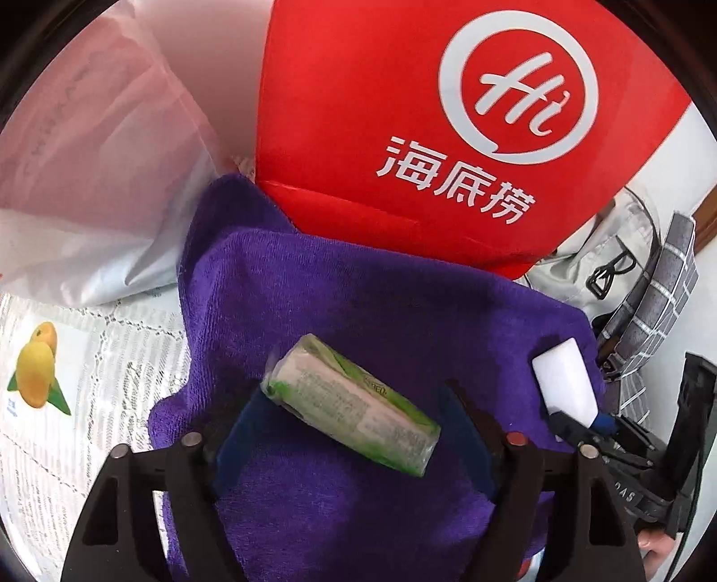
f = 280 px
### How far does the camera sit from the green tissue pack at (350, 403) (cm)? Digits only.
9.8

### How far does the camera sit from the purple towel at (359, 314) (cm)? Digits only.
16.6

### How far does the camera sit from the red paper bag at (448, 134) (cm)? Digits only.
10.5

### How far does the camera sit from the surface at (372, 391) (cm)? Digits only.
10.4

### How far does the camera sit from the surface at (237, 277) (cm)? Digits only.
13.1

### How far does the camera sit from the surface at (398, 297) (cm)? Digits only.
17.2

### Tell me how far into the scene the surface at (587, 265) sits, measured from the camera. (in cm) Digits only.
19.7

### I need the actual distance from the green tissue pack at (350, 403) to the purple towel at (359, 314), not the on-screen one. (in cm) Digits only.
7.5

